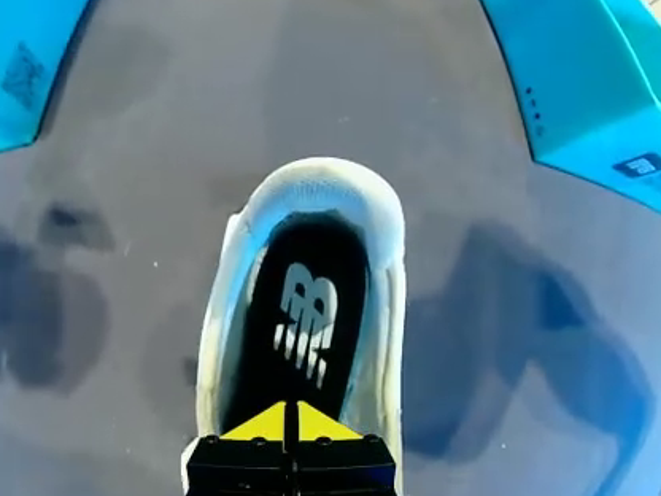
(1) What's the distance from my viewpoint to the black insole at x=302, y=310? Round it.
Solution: About 16 cm.
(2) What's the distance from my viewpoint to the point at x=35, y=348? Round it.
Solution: About 16 cm.
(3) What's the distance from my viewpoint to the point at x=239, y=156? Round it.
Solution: About 20 cm.
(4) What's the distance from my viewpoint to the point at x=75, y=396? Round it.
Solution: About 16 cm.
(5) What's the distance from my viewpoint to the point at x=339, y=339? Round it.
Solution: About 15 cm.
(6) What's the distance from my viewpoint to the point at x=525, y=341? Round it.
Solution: About 23 cm.
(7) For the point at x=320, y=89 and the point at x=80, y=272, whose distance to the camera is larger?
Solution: The point at x=320, y=89, I'd say.
